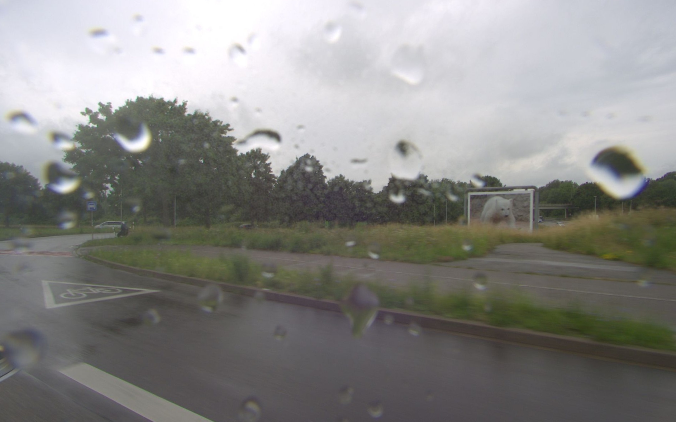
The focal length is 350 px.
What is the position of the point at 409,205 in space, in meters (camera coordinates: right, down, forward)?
(13.28, -0.89, 65.03)

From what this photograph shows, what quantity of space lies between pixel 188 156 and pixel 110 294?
24.8m

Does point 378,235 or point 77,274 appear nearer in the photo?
point 77,274

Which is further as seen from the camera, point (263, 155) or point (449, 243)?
point (263, 155)

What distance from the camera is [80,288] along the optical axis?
308 inches

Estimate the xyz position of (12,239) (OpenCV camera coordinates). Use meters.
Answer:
(-25.16, 2.12, 27.17)

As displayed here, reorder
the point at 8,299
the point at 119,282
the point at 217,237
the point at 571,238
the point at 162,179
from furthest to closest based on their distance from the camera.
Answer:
the point at 162,179, the point at 217,237, the point at 571,238, the point at 119,282, the point at 8,299

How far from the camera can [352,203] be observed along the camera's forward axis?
6244cm

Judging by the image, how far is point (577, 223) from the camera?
16.1 meters

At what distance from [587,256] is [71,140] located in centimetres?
3954

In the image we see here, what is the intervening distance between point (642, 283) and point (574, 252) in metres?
7.37

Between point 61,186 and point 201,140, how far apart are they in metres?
50.0

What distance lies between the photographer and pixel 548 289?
677 cm

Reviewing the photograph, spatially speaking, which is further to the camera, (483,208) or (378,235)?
(483,208)

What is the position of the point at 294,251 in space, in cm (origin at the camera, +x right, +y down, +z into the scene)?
(-173, 153, 1382)

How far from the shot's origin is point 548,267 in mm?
9179

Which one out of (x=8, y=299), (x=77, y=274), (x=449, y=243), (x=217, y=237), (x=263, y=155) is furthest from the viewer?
(x=263, y=155)

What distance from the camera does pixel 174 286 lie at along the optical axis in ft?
26.7

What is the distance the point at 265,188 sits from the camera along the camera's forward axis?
5385 centimetres

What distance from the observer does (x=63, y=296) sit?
7002 millimetres

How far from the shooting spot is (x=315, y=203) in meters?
61.4

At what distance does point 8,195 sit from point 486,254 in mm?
82098

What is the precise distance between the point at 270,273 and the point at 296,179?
5121 centimetres
